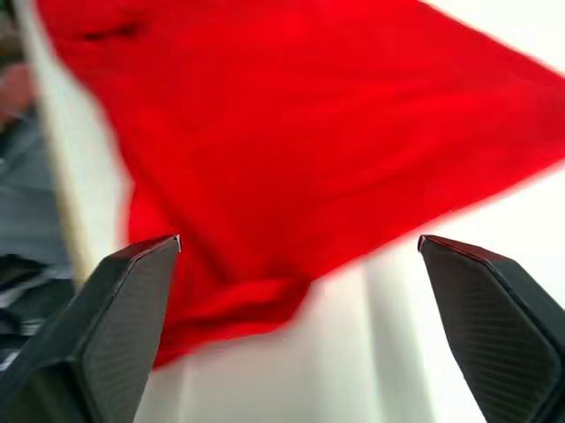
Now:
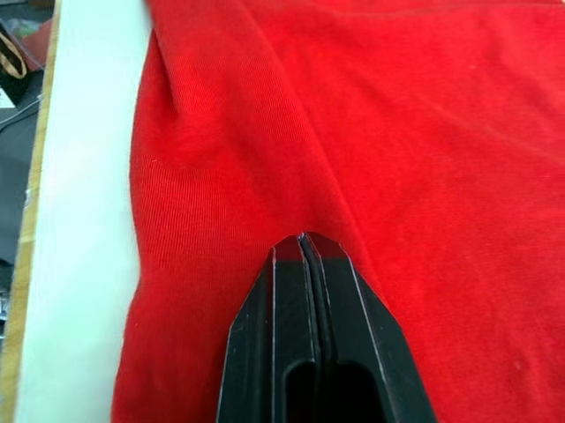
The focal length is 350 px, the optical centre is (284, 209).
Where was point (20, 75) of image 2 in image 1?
out of view
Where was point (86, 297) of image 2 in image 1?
[95, 202]
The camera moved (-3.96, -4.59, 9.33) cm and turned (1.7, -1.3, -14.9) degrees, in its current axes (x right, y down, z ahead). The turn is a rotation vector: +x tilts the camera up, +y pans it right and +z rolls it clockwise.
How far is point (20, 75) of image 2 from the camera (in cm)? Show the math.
Same point in image 1: out of view, so can't triangulate
Depth by eye ≈ 116.6 cm
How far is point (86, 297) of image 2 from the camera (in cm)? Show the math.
Same point in image 1: (95, 202)
Lens distortion: small
Without the rotation = (95, 202) rotated by (-1.7, 1.3, 14.9) degrees = (112, 166)
Parallax in y = 166 − 297 = -131 px
Pixels from centre = 166 − 209 = -43 px
Depth = (focal length × move down − pixels from centre × move ahead) ÷ parallax = (350 × (-4.59) − (-43) × 9.33) ÷ (-131) = (-1606.5 − (-401.19)) ÷ (-131) = -1205.31 ÷ (-131) = 9.2 cm
